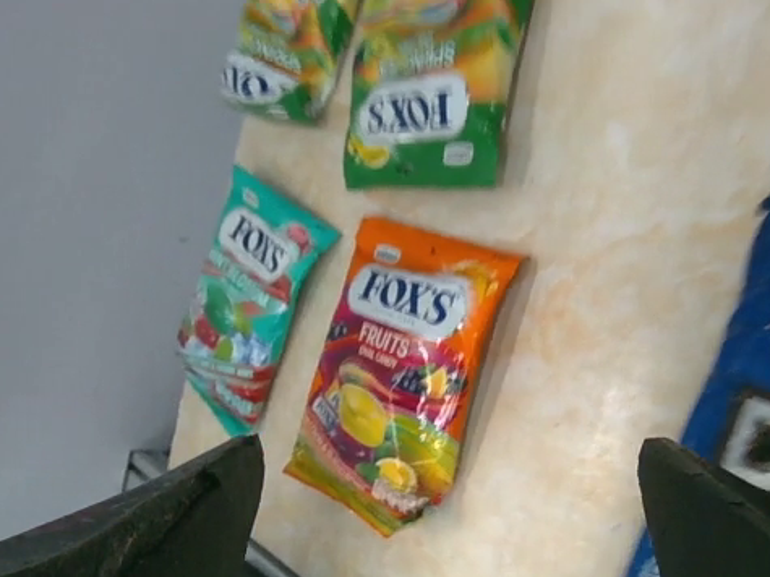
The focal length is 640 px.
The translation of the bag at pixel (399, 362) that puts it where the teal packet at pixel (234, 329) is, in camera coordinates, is 0.135 m to the left, 0.026 m up and 0.112 m forward.
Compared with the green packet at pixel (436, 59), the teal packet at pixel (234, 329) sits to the left in the photo.
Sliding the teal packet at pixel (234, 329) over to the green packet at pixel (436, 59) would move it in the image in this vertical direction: up.
